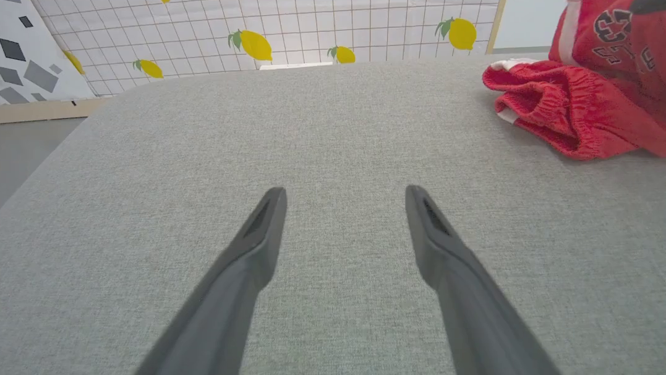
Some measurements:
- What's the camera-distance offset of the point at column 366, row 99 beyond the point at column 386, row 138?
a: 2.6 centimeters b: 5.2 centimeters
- b
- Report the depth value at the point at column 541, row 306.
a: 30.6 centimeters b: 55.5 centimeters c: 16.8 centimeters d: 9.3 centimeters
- c
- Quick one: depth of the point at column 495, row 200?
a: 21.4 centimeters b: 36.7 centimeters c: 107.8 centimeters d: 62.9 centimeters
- a
